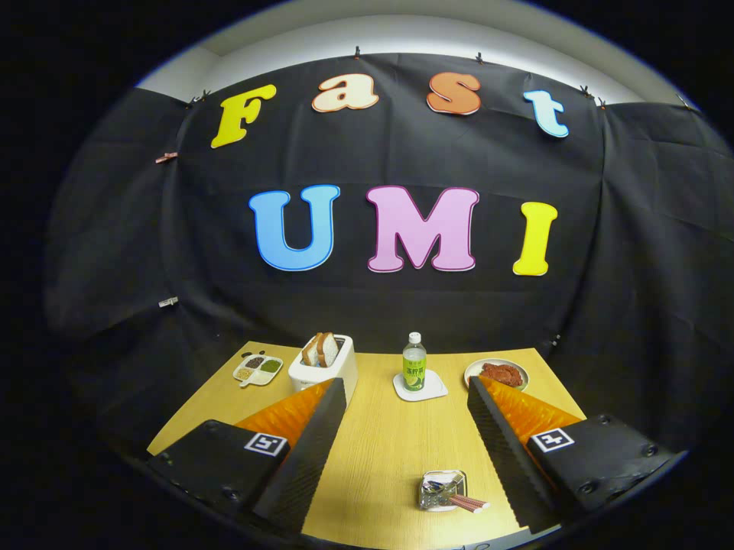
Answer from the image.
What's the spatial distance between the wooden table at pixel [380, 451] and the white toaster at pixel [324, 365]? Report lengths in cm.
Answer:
They're about 28.1cm apart.
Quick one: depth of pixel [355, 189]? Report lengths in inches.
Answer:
Around 30.8in.
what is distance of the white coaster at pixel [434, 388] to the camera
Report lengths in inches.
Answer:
The depth is 24.7in.
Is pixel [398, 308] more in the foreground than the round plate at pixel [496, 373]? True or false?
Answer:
False
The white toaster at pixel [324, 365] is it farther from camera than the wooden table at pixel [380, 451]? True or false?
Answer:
True
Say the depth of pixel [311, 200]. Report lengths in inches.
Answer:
Approximately 31.8in.
